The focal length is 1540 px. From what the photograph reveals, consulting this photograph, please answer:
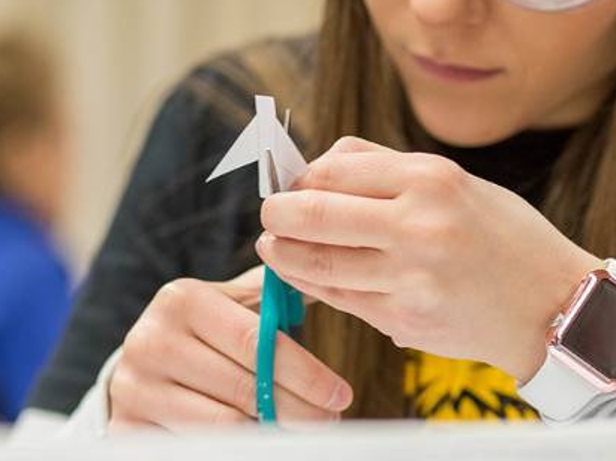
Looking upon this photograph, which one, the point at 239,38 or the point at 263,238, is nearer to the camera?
the point at 263,238

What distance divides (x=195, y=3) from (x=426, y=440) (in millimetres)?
4452

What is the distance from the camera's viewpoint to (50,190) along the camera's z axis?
128 inches

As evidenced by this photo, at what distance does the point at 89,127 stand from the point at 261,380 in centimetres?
413

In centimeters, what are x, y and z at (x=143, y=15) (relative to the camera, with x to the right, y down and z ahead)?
(-52, -69, 493)

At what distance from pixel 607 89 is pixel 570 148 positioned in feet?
0.20

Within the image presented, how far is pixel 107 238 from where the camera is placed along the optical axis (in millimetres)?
1351

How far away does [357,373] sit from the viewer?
1.17 meters

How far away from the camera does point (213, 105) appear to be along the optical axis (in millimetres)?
1351

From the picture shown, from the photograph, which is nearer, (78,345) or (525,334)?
(525,334)

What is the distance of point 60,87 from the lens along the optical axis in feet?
11.1

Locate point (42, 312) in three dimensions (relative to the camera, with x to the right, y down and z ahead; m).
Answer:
(-0.52, 0.16, 3.06)

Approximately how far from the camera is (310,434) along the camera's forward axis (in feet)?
1.91

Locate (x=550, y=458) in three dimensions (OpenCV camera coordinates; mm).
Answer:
(88, 83, 558)

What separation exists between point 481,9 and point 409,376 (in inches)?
11.6

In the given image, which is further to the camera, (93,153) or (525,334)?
(93,153)

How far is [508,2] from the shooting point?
109cm

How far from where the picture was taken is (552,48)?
3.70ft

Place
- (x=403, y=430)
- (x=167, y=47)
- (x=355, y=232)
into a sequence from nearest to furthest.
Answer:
(x=403, y=430)
(x=355, y=232)
(x=167, y=47)

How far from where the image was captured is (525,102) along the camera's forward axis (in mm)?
1165

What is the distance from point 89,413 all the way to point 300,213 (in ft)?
1.00

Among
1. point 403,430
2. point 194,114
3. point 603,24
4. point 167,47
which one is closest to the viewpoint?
point 403,430

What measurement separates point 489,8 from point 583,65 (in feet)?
0.37
